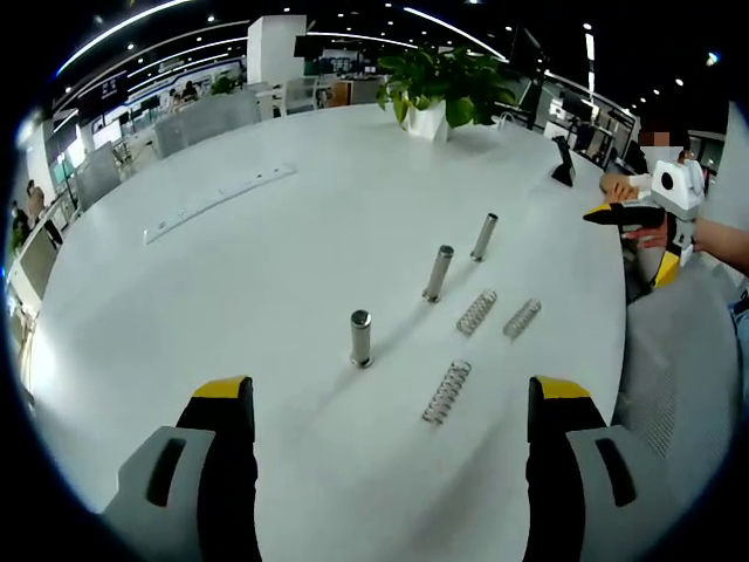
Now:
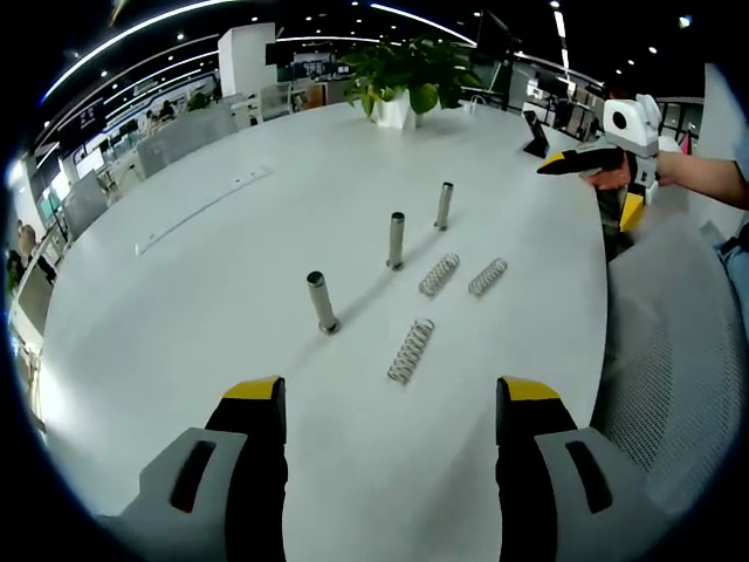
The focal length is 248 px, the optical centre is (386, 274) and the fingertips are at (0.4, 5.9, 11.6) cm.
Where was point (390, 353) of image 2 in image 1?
[425, 394]
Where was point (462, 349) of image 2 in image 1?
[495, 393]
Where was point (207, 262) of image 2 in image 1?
[223, 265]
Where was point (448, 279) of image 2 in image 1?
[484, 317]
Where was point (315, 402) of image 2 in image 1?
[344, 437]
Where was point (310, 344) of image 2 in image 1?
[340, 375]
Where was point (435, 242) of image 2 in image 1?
[471, 274]
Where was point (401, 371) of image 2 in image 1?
[436, 415]
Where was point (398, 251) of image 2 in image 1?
[439, 284]
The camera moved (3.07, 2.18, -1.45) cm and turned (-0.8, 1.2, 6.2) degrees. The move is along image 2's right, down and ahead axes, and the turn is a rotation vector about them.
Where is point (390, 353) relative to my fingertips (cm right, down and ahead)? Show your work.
Match in image 1: (425, 394)
Lens distortion: too large to triangulate
Depth ≈ 18.1 cm
Right of the camera = (x - centre x) · depth / focal length = (390 - 386) · 18.1 / 248 = 0.3 cm
Down from the camera = (y - centre y) · depth / focal length = (353 - 274) · 18.1 / 248 = 5.8 cm
Offset = (right, down, depth) - fingertips = (0.3, 5.8, 18.1) - (0.4, 5.9, 11.6) = (-0.1, -0.1, 6.5) cm
Between the fingers? no
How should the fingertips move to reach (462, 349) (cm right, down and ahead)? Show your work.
Match in image 1: (495, 393)
Lens distortion: too large to triangulate
Depth ≈ 18.3 cm
Right of the camera ≈ 6.0 cm
Down from the camera ≈ 5.9 cm
Offset = (right, down, depth) - fingertips = (6.0, 5.9, 18.3) - (0.4, 5.9, 11.6) = (5.6, 0.0, 6.7) cm
Between the fingers? no
